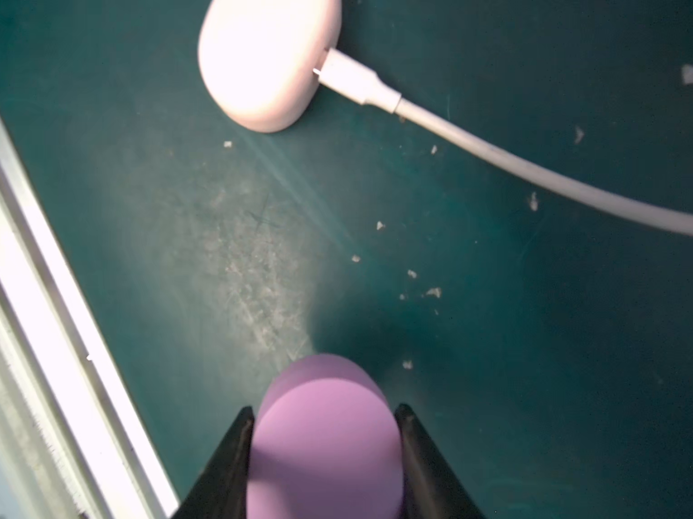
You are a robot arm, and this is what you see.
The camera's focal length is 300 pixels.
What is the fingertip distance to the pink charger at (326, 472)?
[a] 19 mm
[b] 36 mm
[a]
